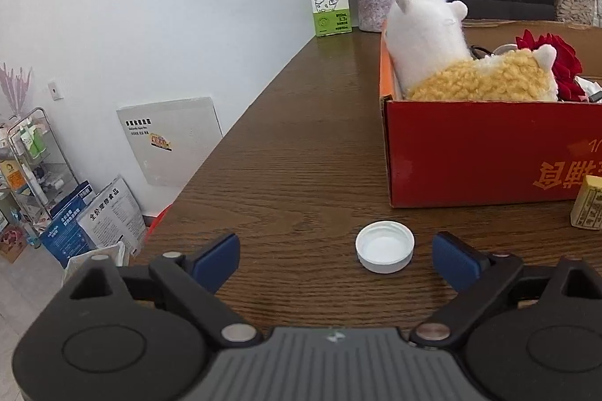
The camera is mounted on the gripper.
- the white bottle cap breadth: 3.0 centimetres
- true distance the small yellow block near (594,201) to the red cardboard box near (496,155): 6.8 centimetres
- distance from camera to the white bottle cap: 16.2 centimetres
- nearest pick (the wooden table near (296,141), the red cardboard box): the red cardboard box
